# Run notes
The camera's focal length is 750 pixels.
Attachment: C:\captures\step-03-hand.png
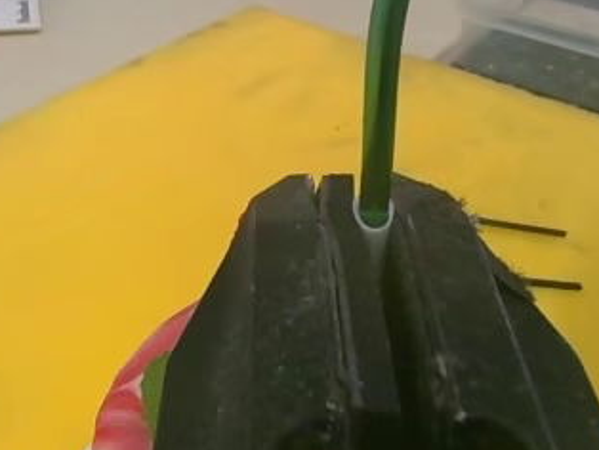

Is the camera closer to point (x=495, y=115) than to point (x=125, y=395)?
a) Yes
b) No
b)
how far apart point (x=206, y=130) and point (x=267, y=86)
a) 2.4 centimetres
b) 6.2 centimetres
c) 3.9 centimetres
b)
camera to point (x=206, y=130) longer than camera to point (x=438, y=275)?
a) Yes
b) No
a)
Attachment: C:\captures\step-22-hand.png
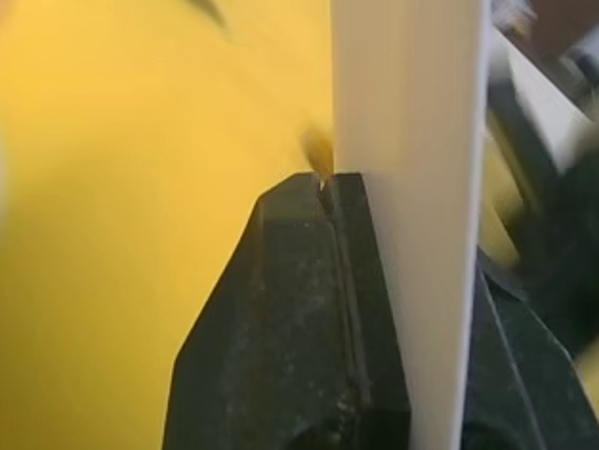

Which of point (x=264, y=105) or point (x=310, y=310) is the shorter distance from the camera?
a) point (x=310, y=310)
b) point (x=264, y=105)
a)
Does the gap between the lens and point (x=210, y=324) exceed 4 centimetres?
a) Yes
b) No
a)
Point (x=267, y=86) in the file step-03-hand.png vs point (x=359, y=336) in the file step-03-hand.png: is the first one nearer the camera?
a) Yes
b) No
b)
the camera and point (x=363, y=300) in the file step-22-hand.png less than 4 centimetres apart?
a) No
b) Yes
a)
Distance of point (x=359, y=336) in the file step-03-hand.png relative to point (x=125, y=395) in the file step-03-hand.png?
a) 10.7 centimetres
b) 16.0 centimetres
a)
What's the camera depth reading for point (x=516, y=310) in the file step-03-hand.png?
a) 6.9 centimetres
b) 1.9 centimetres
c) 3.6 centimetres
a)
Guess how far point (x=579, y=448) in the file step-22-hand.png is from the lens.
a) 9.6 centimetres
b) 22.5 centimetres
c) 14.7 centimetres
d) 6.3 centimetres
d)
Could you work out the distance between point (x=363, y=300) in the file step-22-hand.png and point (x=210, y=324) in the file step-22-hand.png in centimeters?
1.4 centimetres
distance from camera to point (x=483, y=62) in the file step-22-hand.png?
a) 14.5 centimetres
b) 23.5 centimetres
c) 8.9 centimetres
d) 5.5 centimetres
d)
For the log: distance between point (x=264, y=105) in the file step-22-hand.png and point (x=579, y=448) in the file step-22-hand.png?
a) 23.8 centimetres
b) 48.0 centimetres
a)
